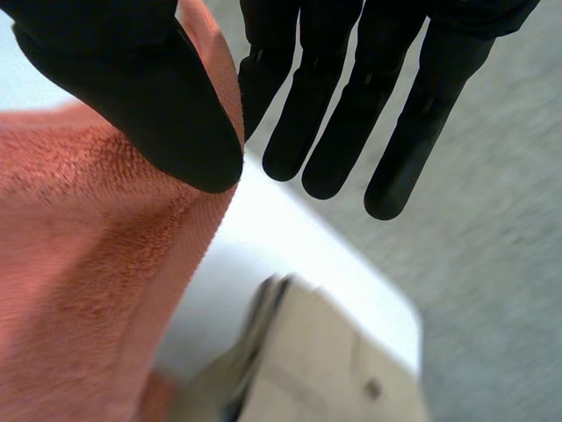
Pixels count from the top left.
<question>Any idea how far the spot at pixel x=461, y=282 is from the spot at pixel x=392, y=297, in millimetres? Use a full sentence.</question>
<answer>Going straight from the spot at pixel x=461, y=282 to the spot at pixel x=392, y=297 covers 121 millimetres.</answer>
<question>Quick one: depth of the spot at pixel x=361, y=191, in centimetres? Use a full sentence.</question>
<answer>The estimated depth of the spot at pixel x=361, y=191 from the camera is 61.2 centimetres.</answer>
